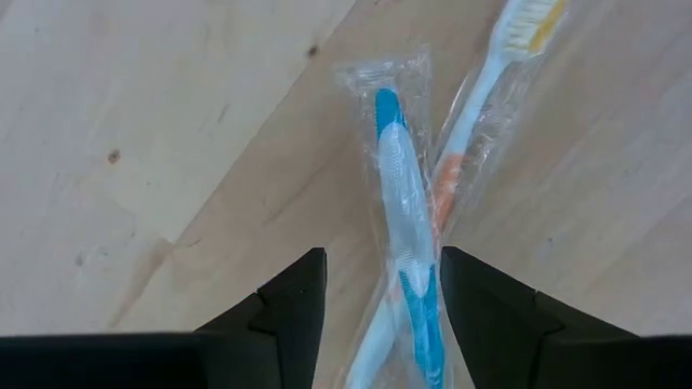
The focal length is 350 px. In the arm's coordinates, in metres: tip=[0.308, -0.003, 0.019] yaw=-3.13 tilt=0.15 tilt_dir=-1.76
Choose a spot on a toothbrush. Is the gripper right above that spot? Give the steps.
Toothbrush: at (404, 199)
Where the gripper would land: (373, 232)
Error right in the picture ≈ 0.008 m
Error up in the picture ≈ 0.017 m
Picture right, in the arm's axes = (cos(yaw), sin(yaw)) = (cos(-3.13), sin(-3.13)) = (-1.000, -0.012)
Picture up, in the arm's axes = (-sin(yaw), cos(yaw)) = (0.012, -1.000)
Move = error right × picture right + error up × picture up = 0.008 × (-1.000, -0.012) + 0.017 × (0.012, -1.000) = (-0.008, -0.017) m
New position = tip + move = (0.308, -0.003) + (-0.008, -0.017) = (0.300, -0.020) m
Distance to move = √((-0.008)² + (-0.017)²) = 0.019 m
Lined up (within 0.02 m)? 0.019 < 0.02, so yes
